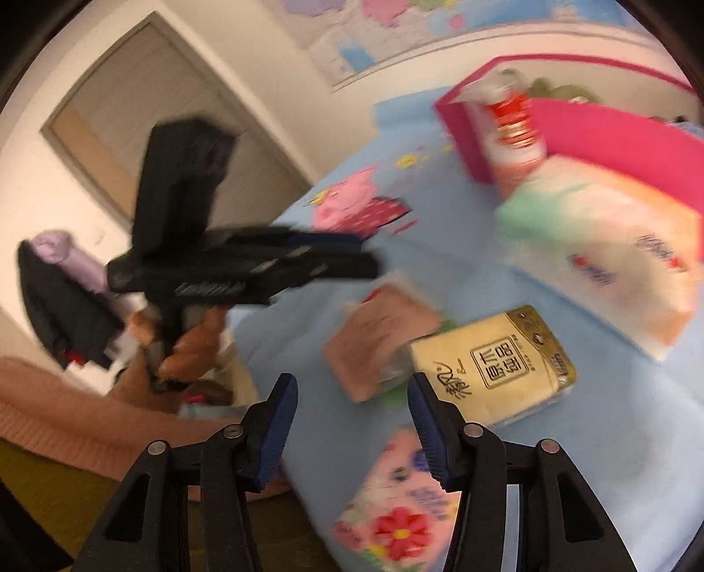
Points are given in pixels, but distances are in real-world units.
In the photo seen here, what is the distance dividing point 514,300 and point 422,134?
1.251 feet

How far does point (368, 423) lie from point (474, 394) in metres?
0.08

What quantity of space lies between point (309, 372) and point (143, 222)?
0.558 ft

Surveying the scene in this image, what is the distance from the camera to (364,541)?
10.0 cm

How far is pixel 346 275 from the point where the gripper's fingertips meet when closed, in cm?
6.2

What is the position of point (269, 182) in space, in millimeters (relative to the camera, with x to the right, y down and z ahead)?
(-459, -690, 1295)

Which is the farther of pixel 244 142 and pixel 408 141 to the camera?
pixel 244 142

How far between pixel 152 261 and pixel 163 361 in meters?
0.10

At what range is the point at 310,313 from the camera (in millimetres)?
266

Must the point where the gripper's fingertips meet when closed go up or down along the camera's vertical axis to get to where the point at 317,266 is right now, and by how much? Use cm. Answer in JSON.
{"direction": "up", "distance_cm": 6.0}

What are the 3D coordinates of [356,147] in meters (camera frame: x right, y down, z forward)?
(0.008, -0.569, 0.825)

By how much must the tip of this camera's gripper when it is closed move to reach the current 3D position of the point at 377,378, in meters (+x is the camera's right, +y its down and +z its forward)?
(0.012, 0.002, 0.021)

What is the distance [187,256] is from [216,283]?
3.4 cm

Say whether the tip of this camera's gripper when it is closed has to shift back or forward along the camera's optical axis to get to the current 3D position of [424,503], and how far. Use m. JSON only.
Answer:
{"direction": "back", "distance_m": 0.031}

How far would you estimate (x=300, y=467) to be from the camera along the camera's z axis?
6.77 inches

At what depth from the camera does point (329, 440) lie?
174 millimetres

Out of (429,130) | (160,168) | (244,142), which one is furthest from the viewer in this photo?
(244,142)

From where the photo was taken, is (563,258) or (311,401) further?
(311,401)

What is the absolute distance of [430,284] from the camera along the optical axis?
0.21 meters

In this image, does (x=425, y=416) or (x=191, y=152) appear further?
(x=191, y=152)

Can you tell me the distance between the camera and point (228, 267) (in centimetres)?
11.8

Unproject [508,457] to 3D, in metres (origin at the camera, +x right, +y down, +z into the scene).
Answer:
(0.047, 0.044, 0.063)

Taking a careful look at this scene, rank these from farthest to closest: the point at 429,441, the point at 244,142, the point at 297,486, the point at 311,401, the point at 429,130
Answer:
1. the point at 244,142
2. the point at 429,130
3. the point at 311,401
4. the point at 297,486
5. the point at 429,441

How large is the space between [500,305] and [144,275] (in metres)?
0.21

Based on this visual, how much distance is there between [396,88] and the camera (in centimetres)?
44.4

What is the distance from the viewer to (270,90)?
84.8 cm

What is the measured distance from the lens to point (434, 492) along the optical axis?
0.326ft
